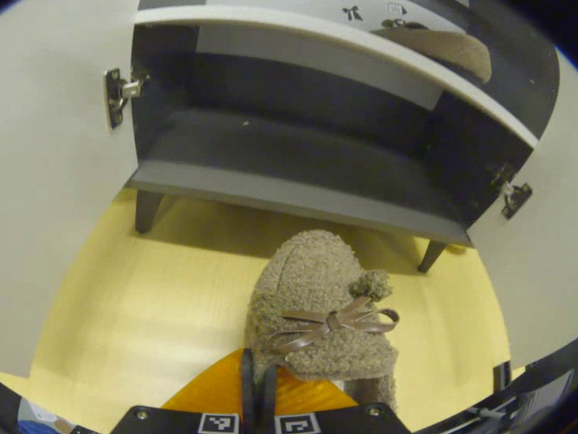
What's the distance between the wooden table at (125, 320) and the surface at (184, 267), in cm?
8 cm
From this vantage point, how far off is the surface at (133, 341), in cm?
15 cm
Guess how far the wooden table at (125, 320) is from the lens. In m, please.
0.16 m
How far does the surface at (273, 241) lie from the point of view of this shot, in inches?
11 in
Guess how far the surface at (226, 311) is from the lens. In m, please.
0.20 m
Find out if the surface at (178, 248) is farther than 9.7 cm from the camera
yes
